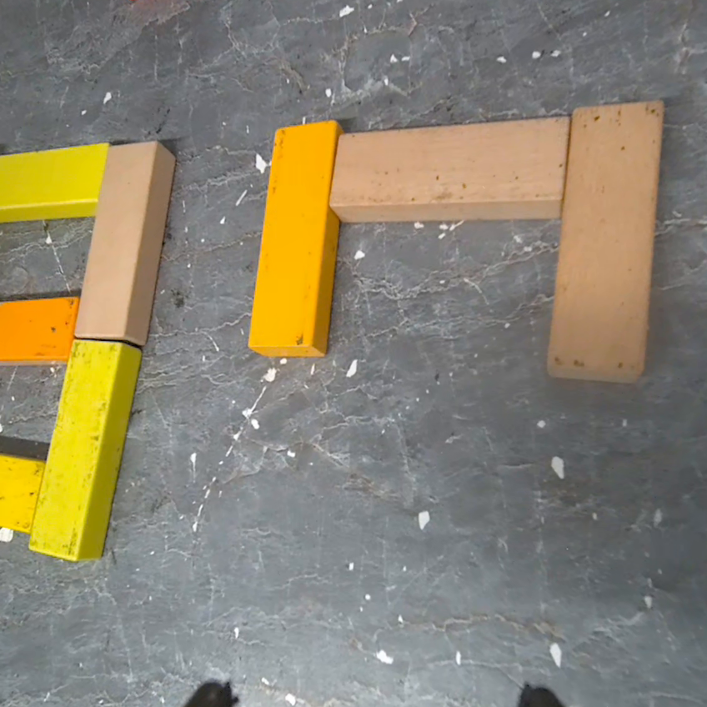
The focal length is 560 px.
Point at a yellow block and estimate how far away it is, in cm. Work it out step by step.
Pixel: (102, 372)
Edge pixels: (51, 442), (120, 456)
Span in the image = √((120 - 51)² + (456 - 442)²) = 70 px
Actual span ≈ 3.2 cm
Distance = focal length · actual span / span in the image = 560 · 3.2 / 70 = 25.6 cm
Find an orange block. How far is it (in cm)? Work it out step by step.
Pixel: (2, 333)
Edge pixels: (9, 302), (10, 365)
Span in the image = √((10 - 9)² + (365 - 302)²) = 63 px
Actual span ≈ 3.0 cm
Distance = focal length · actual span / span in the image = 560 · 3.0 / 63 = 26.7 cm
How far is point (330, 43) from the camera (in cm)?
26.1
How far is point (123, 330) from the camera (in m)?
0.251
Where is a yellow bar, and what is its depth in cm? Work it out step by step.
Pixel: (40, 184)
Edge pixels: (36, 151), (44, 218)
Span in the image = √((44 - 36)² + (218 - 151)²) = 67 px
Actual span ≈ 3.4 cm
Distance = focal length · actual span / span in the image = 560 · 3.4 / 67 = 28.4 cm
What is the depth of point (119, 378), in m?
0.252
